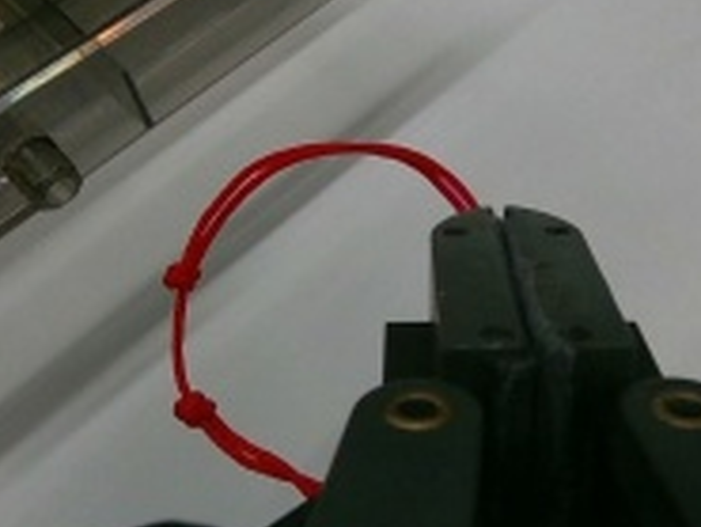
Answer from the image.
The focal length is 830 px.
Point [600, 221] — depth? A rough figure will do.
Roughly 20 centimetres.

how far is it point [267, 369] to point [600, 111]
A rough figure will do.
I get 11 centimetres.

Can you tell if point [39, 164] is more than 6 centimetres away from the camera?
yes

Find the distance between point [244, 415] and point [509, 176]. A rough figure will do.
I'd say 9 centimetres.

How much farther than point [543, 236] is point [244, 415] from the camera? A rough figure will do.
About 8 centimetres further away.

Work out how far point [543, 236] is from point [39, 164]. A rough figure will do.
About 9 centimetres, straight-line.

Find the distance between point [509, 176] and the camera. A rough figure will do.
Maybe 20 centimetres.

